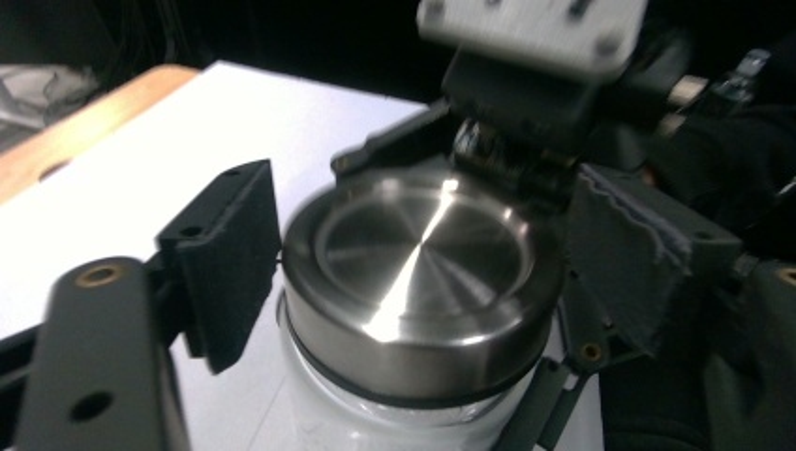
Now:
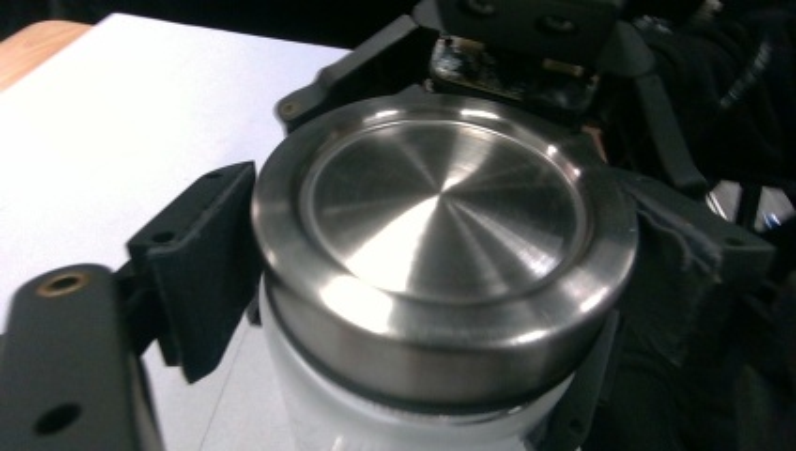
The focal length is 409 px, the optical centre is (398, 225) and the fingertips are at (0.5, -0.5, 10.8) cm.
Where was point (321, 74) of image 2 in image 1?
[368, 141]
